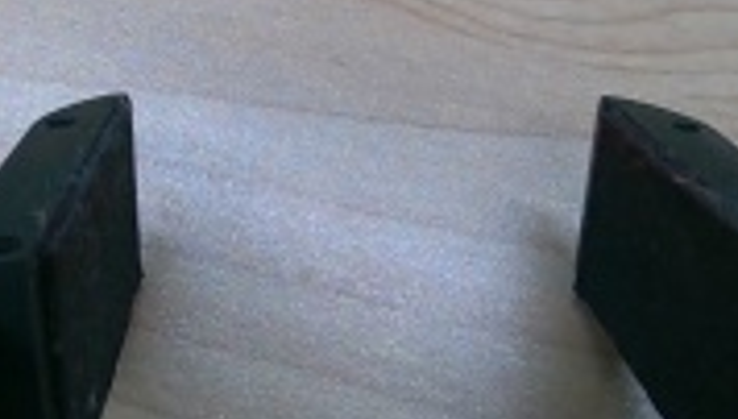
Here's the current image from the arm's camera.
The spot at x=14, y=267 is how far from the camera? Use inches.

2.5 inches

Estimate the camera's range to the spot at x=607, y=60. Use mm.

128 millimeters

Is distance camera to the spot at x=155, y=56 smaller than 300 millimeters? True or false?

true

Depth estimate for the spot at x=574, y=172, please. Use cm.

12.0 centimeters

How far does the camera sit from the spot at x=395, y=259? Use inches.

4.4 inches

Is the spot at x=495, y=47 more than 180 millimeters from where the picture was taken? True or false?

false

